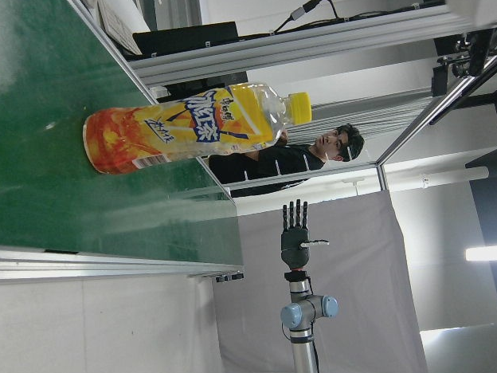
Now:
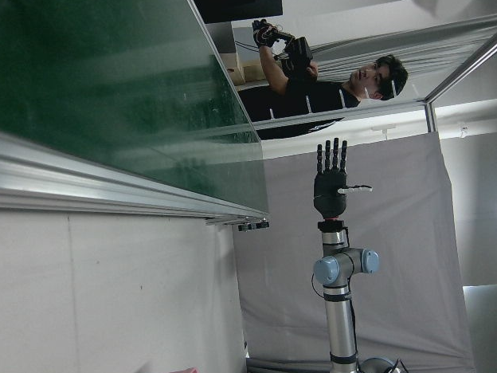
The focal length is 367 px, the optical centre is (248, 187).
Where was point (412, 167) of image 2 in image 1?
[368, 221]
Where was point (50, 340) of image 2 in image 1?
[69, 370]
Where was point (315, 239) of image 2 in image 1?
[285, 288]
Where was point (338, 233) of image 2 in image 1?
[302, 282]
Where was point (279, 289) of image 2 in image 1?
[256, 336]
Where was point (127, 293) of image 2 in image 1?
[121, 337]
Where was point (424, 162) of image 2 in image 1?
[378, 217]
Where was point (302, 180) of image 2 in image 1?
[274, 234]
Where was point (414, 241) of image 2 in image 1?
[374, 287]
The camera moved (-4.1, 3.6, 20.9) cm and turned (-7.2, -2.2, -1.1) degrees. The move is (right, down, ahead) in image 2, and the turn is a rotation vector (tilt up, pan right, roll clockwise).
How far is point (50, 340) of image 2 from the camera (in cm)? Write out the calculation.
Match in image 1: (69, 370)
Lens distortion: small
Corrected for the turn = (69, 370) rotated by (7.2, 2.2, 1.1) degrees = (92, 310)
Shift in x = 92 - 50 = 42 px
Pixels from centre = 92 - 248 = -156 px
Depth = (focal length × move right - pixels from centre × move ahead) / shift = (367 × (-4.1) - (-156) × 20.9) / 42 = (-1504.7 - (-3260.4)) / 42 = 1755.7 / 42 = 41.8 cm
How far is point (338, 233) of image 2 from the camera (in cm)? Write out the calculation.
Match in image 1: (302, 282)
Lens distortion: small
Corrected for the turn = (302, 282) rotated by (7.2, 2.2, 1.1) degrees = (314, 236)
Shift in x = 314 - 338 = -24 px
Pixels from centre = 314 - 248 = 66 px
Depth = (focal length × move right - pixels from centre × move ahead) / shift = (367 × (-4.1) - 66 × 20.9) / (-24) = (-1504.7 - 1379.4) / (-24) = -2884.1 / (-24) = 120.2 cm
